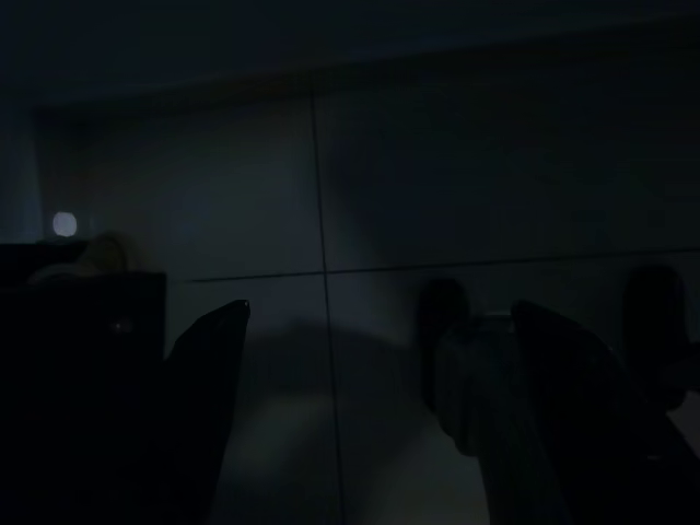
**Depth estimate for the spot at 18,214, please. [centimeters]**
57.6

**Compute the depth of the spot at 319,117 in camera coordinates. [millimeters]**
625

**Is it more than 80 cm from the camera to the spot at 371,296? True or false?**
false

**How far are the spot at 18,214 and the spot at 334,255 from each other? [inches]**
16.8

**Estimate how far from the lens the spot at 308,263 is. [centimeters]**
64.5

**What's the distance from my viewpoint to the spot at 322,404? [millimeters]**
658

